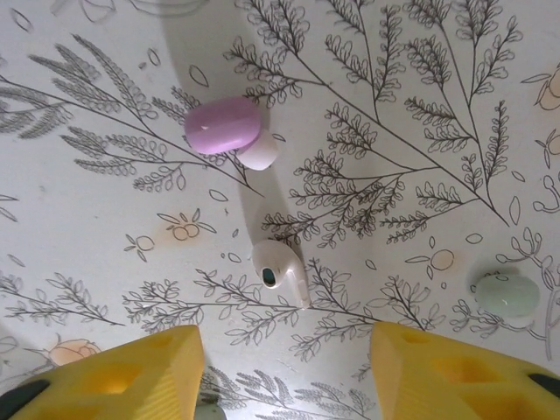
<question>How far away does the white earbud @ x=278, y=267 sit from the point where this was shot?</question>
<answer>12.1 cm</answer>
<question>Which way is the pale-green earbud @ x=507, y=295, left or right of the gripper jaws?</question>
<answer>right</answer>
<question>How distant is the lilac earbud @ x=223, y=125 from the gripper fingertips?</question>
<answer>6.1 cm</answer>
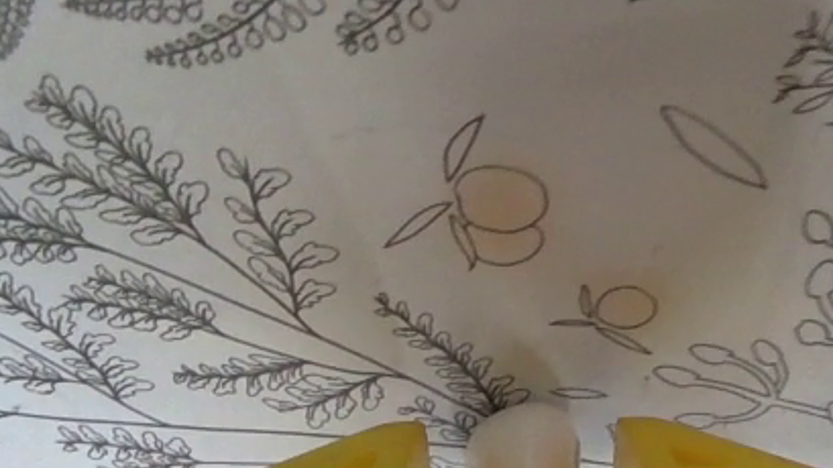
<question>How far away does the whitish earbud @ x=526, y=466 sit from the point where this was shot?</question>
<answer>9.3 cm</answer>
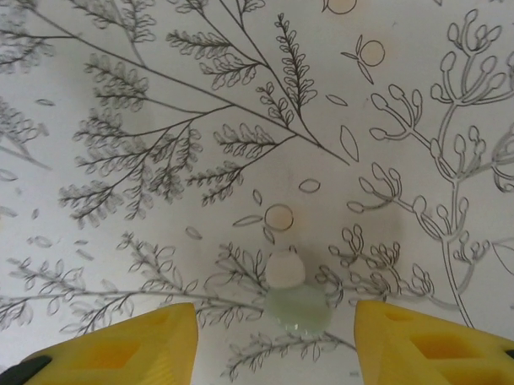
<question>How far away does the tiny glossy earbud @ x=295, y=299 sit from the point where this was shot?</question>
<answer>9.8 cm</answer>
